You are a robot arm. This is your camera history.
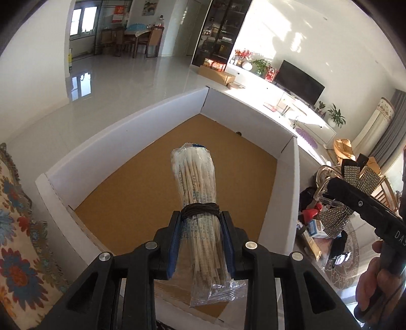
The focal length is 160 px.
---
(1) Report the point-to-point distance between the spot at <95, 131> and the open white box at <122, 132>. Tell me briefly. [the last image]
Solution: approx 50.2 inches
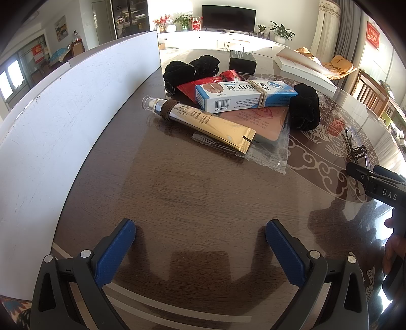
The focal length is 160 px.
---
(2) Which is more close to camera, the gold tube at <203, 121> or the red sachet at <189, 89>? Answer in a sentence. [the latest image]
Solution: The gold tube is the nearer one.
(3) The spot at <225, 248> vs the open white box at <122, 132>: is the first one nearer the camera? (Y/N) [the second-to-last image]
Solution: Y
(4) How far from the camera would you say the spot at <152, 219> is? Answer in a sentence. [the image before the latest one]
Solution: It's 9.3 inches away.
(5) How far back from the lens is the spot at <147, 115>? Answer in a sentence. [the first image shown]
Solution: The spot at <147, 115> sits about 10.4 inches away.
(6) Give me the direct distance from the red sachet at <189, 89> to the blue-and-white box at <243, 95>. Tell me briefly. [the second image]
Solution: About 3.0 inches.
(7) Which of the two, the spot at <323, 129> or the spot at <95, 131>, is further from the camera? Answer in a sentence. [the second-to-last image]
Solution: My answer is the spot at <323, 129>.
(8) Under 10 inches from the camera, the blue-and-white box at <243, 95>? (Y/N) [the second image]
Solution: Y
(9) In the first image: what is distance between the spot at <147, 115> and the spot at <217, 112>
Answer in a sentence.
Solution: They're about 9.9 inches apart.
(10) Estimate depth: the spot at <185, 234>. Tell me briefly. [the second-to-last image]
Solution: 4.3 inches.
